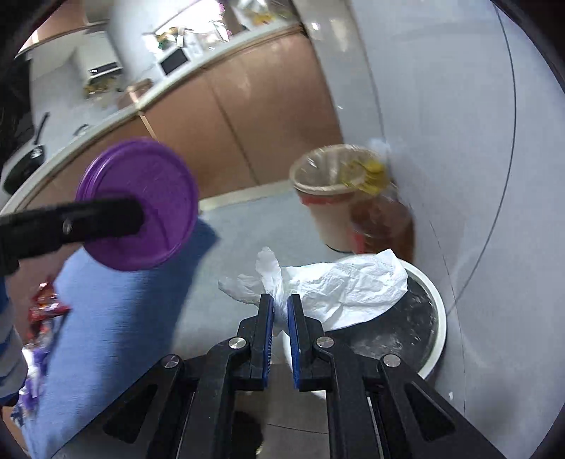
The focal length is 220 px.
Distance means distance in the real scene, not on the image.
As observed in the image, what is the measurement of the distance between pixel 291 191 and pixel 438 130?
88.4 centimetres

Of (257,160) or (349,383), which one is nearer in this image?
(349,383)

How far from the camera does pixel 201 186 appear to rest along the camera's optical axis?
3.676ft

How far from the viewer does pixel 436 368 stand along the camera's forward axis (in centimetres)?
24.0

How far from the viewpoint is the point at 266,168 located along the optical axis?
97.4 cm

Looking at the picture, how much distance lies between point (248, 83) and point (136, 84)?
0.949m

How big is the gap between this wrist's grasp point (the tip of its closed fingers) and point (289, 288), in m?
0.012

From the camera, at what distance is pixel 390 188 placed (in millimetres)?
414

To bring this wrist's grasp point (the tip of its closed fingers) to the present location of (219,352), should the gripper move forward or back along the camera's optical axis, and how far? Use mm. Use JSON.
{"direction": "back", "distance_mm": 60}

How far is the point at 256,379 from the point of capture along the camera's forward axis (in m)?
0.064

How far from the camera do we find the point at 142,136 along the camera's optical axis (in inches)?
33.38

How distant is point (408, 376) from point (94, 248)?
0.142m

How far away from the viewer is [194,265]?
285 millimetres

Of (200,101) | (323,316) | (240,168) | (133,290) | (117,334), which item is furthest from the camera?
(240,168)

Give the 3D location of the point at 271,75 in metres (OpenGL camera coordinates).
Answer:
(-0.031, 0.650, -0.640)

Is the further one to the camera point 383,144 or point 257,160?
point 257,160

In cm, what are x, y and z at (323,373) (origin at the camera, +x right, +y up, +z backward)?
(1.5, -4.4, -6.4)

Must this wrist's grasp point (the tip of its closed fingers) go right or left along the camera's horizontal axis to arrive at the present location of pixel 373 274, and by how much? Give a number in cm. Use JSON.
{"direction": "right", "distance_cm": 5.7}

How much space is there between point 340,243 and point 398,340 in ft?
1.255

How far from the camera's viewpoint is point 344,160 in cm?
65.4

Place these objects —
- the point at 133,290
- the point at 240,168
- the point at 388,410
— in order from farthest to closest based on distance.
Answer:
1. the point at 240,168
2. the point at 133,290
3. the point at 388,410

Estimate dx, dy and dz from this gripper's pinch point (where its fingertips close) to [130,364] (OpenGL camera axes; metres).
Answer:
(-0.141, -0.076, -0.018)

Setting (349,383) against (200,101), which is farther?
(200,101)

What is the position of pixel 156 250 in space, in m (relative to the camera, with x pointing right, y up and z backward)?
(-0.066, -0.003, -0.104)

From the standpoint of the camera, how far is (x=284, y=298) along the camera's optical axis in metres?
0.129

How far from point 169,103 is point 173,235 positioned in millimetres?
1039

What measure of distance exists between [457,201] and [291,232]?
699 millimetres
